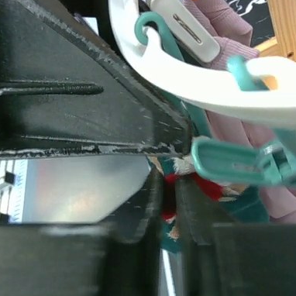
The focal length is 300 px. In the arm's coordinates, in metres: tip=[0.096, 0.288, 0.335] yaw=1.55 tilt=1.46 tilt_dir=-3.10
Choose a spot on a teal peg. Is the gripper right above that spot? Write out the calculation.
Teal peg: pixel (255, 164)
Going straight down, the gripper lands at: (169, 172)
Error right in the picture ≈ 0.044 m
Error up in the picture ≈ -0.013 m (measured parallel to the ground, though from here the point appears above the landing spot)
Picture right, in the arm's axes = (cos(yaw), sin(yaw)) = (cos(1.55), sin(1.55)) = (0.021, 1.000)
Picture up, in the arm's axes = (-sin(yaw), cos(yaw)) = (-1.000, 0.021)
Move = error right × picture right + error up × picture up = 0.044 × (0.021, 1.000) + (-0.013) × (-1.000, 0.021) = (0.014, 0.044) m
Goal = tip + move = (0.096, 0.288) + (0.014, 0.044) = (0.110, 0.332) m
Distance to move = √(0.014² + 0.044²) = 0.046 m
Lined up (within 0.02 m)? 0.046 ≥ 0.02, so no
